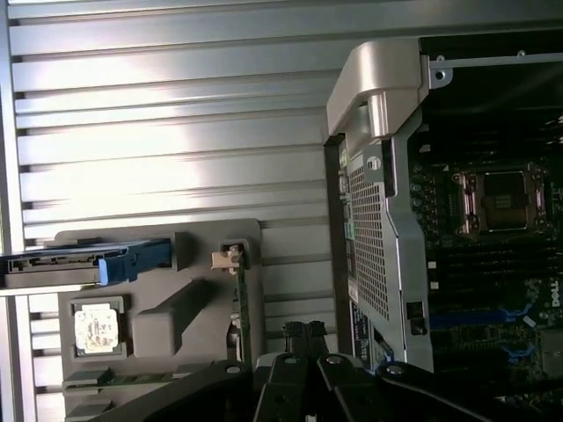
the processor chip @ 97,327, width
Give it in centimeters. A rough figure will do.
4 cm
